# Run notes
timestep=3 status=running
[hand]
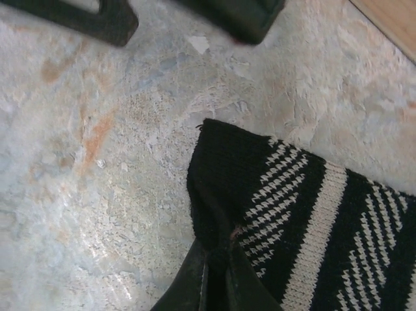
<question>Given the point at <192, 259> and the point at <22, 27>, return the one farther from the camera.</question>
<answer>the point at <22, 27></answer>
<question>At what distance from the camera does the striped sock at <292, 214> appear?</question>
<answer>9.5 centimetres</answer>
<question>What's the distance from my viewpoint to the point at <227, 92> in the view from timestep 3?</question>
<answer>11.9 centimetres</answer>
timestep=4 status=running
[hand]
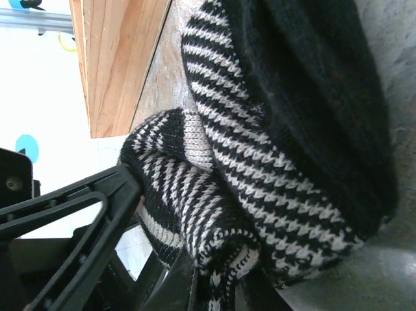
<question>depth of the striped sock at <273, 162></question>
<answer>7.1 centimetres</answer>
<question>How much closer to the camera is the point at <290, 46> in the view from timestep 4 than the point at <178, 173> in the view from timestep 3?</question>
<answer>4.5 centimetres</answer>
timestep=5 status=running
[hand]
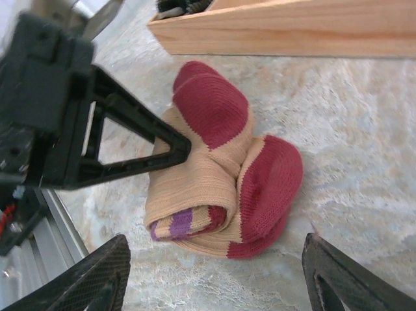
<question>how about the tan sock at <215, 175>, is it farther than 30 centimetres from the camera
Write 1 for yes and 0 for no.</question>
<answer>0</answer>
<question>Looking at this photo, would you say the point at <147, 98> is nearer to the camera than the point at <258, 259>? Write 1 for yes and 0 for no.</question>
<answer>0</answer>
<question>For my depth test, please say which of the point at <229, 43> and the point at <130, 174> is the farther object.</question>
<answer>the point at <229, 43></answer>
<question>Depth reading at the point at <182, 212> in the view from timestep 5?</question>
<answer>15.0 centimetres</answer>
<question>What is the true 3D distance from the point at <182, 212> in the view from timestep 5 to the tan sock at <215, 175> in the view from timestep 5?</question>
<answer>2.9 centimetres</answer>
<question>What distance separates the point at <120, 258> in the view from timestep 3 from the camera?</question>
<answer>10.3 centimetres</answer>
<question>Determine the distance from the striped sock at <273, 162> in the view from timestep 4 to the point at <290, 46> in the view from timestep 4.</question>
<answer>3.1 centimetres</answer>
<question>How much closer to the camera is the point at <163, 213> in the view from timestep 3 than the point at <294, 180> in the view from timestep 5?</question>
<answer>3.8 centimetres</answer>
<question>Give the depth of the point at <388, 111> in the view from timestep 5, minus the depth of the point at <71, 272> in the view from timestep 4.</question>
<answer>6.8 centimetres</answer>
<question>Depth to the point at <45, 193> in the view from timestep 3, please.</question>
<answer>10.9 centimetres</answer>
